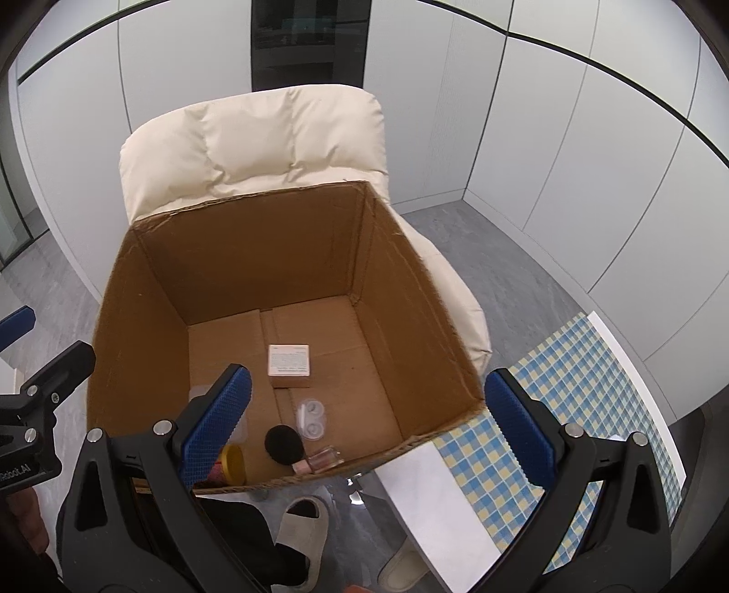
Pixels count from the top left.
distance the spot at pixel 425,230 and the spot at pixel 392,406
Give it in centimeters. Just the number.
107.9
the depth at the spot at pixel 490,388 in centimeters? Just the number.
9.8
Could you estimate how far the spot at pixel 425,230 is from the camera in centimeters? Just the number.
131.2
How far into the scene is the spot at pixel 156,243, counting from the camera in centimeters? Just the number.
26.3
